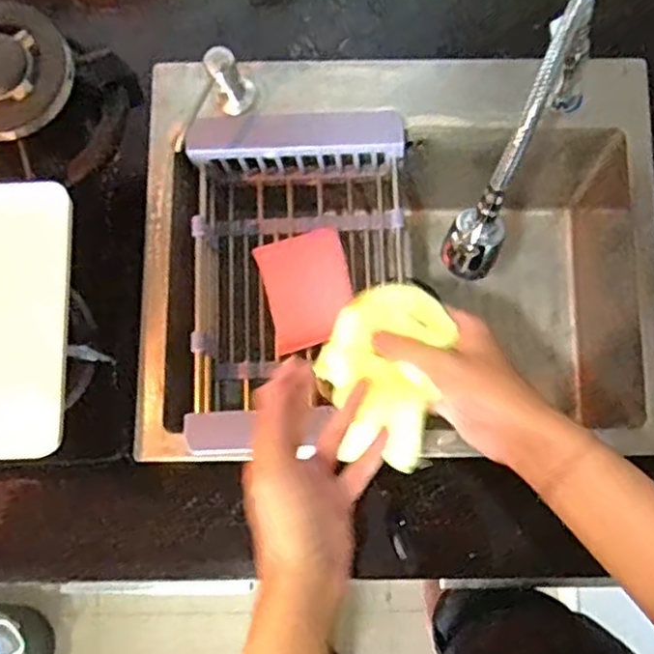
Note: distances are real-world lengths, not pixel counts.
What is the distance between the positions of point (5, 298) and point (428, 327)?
1.148 feet

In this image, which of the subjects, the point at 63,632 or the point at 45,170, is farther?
the point at 63,632

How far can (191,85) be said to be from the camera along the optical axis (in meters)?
0.704

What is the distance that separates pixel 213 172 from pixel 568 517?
51.0 centimetres

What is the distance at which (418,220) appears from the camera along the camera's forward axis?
832 millimetres

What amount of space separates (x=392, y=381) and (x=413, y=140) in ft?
0.977

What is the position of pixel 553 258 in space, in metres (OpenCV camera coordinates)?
(0.271, -0.082, 0.815)

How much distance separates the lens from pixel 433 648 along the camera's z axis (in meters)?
1.116

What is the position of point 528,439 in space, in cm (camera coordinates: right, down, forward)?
(13.3, 7.4, 44.2)

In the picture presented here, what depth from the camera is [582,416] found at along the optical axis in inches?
30.31

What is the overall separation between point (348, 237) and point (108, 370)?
273 mm

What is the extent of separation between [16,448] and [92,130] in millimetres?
312

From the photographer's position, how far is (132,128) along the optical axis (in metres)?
0.716

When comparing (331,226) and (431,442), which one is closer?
(431,442)

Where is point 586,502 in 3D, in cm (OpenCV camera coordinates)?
(16.6, 11.2, 42.5)

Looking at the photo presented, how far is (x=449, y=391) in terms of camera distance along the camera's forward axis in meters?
0.470

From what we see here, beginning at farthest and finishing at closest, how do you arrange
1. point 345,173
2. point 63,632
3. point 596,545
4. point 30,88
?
point 63,632 → point 345,173 → point 30,88 → point 596,545

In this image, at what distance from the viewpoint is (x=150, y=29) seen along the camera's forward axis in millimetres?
765

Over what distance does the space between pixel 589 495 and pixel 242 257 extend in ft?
1.464

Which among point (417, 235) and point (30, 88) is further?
point (417, 235)

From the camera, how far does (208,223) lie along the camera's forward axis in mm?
715

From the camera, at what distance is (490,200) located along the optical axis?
1.795 feet

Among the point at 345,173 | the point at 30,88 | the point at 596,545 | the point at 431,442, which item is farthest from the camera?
the point at 345,173
